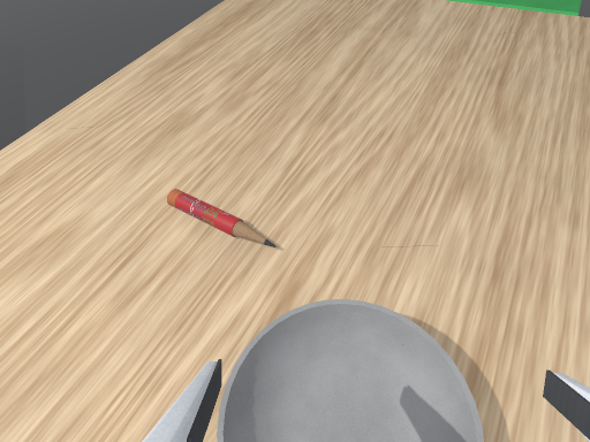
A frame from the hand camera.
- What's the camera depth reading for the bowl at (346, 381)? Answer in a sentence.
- The estimated depth of the bowl at (346, 381) from the camera is 21.1 cm.
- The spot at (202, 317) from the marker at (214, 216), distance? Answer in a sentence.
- As the crow flies, the spot at (202, 317) to the marker at (214, 216) is 7.6 cm.
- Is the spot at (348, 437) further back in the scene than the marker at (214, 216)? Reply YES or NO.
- NO
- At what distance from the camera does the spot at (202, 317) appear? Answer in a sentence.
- Relative to the camera, the spot at (202, 317) sits at a depth of 24.7 cm.
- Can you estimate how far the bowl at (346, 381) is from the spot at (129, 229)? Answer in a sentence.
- In the real scene, the spot at (129, 229) and the bowl at (346, 381) are separated by 20.3 cm, point to point.
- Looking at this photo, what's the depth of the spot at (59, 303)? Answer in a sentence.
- The camera's distance to the spot at (59, 303) comes out to 26.2 cm.
